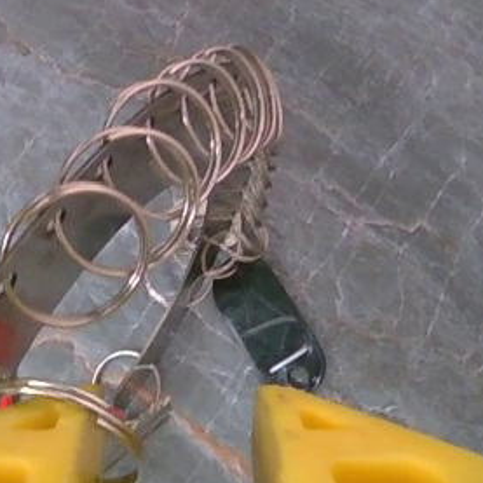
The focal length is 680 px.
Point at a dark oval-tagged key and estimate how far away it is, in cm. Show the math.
Position in the image: (274, 326)
Edge pixels: (245, 349), (303, 312)
Apparent size = sqrt((303 - 245)**2 + (349 - 312)**2) = 69 px
Actual size ~ 2.2 cm
Depth = focal length * actual size / apparent size = 680 * 2.2 / 69 = 21.7 cm
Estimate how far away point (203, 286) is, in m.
0.223
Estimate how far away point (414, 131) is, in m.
0.236
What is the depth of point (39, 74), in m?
0.268
